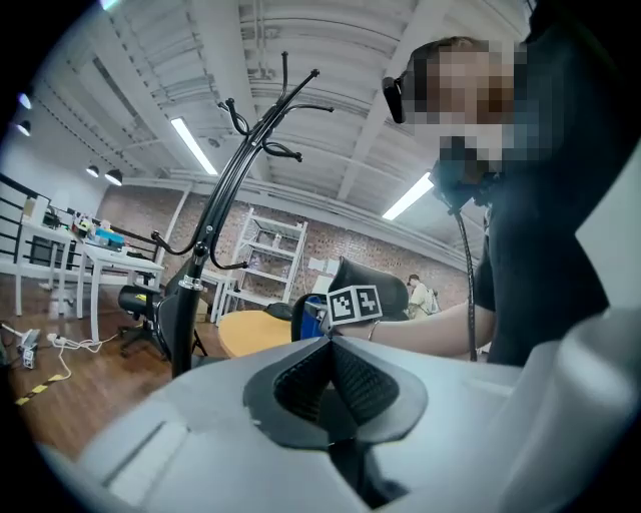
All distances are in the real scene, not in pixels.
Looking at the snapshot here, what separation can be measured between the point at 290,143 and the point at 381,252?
2.736 m

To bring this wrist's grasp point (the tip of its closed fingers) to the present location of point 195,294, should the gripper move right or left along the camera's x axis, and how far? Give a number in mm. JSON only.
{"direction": "left", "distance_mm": 284}

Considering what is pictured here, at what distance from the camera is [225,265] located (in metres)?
2.849

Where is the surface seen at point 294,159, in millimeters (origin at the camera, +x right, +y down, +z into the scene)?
(-564, -1813, 2395)

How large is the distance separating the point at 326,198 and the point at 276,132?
55.66 inches

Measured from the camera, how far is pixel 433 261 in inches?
138.03

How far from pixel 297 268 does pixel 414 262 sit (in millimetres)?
2750

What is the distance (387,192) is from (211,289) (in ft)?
13.105

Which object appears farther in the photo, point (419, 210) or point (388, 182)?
point (419, 210)

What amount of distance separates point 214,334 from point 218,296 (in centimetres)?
63.6

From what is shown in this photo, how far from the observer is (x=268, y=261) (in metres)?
2.950

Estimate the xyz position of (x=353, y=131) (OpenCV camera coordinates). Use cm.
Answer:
(35.5, -172.5, 164.8)

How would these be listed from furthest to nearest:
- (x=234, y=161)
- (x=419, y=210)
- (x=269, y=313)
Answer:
(x=419, y=210), (x=269, y=313), (x=234, y=161)

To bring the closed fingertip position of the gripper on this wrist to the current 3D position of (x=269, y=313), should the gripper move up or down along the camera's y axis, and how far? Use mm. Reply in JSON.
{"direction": "down", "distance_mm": 350}

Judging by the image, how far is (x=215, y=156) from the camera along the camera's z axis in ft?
7.889

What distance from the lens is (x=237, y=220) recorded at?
9.913 feet

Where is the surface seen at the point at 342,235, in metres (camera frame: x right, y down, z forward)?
(0.339, -0.536, 3.244)

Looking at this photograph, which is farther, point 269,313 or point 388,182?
point 388,182

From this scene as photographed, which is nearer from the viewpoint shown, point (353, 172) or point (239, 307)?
point (353, 172)

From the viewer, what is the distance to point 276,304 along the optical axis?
117.7 cm

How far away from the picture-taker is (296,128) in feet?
5.731

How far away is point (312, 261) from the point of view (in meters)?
3.067

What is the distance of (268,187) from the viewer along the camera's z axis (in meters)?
2.821

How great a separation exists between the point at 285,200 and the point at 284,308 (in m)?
2.738

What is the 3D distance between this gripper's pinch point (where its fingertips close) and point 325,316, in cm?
21.6

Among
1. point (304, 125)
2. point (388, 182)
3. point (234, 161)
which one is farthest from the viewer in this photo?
point (388, 182)

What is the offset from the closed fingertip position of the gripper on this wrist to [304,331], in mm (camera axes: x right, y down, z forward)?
(-65, 135, 271)
